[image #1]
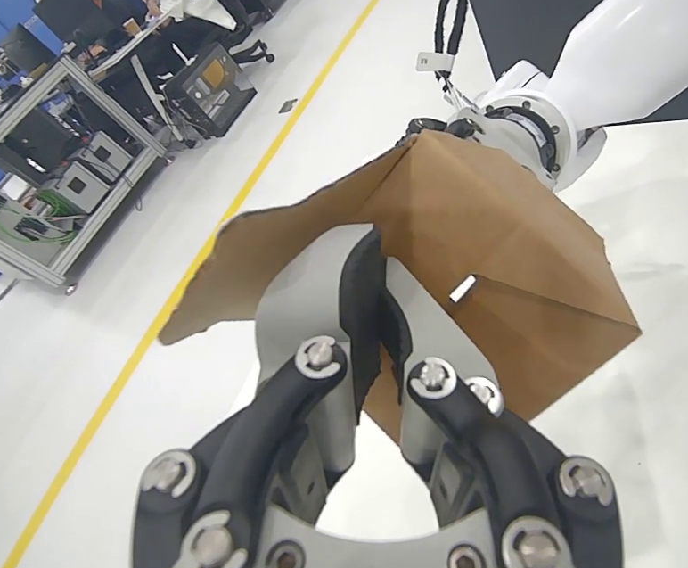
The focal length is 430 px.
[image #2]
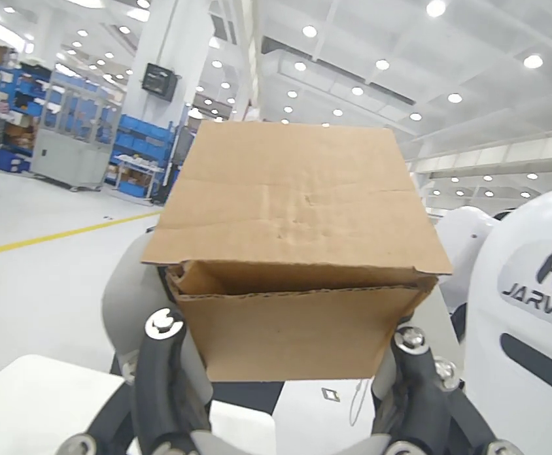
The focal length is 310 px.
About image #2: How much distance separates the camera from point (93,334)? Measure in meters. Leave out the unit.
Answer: 1.97
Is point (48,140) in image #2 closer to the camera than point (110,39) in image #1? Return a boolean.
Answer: false
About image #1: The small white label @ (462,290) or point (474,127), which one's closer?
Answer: small white label @ (462,290)
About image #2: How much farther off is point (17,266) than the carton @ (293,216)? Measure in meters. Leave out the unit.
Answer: 2.37
